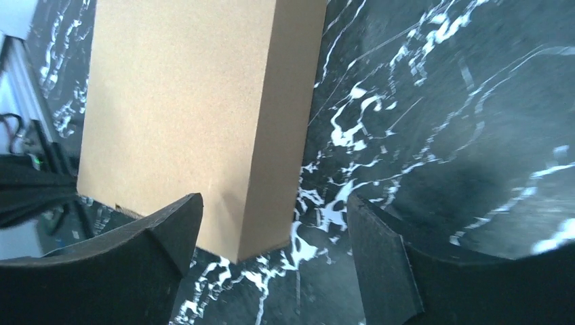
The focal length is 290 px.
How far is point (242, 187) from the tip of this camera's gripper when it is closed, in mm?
22

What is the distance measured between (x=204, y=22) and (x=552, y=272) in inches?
7.62

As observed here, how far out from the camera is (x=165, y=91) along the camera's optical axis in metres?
0.198

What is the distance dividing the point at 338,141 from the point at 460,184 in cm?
7.5

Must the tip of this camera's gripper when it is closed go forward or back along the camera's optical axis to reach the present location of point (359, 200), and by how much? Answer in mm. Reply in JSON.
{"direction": "back", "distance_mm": 18}

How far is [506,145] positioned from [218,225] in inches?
6.18

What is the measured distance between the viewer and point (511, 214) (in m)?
0.145

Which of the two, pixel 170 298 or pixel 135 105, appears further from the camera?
pixel 135 105

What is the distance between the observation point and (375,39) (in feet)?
0.601

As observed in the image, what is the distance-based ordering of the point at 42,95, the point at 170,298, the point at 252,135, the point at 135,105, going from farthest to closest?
the point at 42,95, the point at 135,105, the point at 252,135, the point at 170,298

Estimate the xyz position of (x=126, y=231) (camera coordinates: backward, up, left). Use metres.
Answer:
(-0.093, -0.021, 0.052)

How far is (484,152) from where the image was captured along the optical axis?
0.497 feet

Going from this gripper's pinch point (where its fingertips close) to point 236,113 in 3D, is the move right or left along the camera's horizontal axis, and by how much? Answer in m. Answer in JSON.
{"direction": "left", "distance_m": 0.021}

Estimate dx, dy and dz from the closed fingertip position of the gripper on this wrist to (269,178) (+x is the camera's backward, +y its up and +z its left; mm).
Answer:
(-28, 10, 3)

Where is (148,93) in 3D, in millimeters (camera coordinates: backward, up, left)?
(-207, 51, 99)

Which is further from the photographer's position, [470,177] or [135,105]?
[135,105]

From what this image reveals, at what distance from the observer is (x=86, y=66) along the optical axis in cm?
39.6

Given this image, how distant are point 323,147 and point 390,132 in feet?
0.150

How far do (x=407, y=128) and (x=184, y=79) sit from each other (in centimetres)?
14.1

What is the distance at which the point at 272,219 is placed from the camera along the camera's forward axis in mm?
187

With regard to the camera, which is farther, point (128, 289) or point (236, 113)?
point (236, 113)

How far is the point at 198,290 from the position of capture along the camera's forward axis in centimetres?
26.4

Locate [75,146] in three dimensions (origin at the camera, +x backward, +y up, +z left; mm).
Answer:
(-409, 27, 299)

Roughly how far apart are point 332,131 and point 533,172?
0.109 m

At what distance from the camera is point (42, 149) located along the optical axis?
0.460m

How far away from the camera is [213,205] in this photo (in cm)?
17.0

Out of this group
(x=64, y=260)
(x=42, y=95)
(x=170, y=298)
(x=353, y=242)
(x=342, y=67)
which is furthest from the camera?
(x=42, y=95)
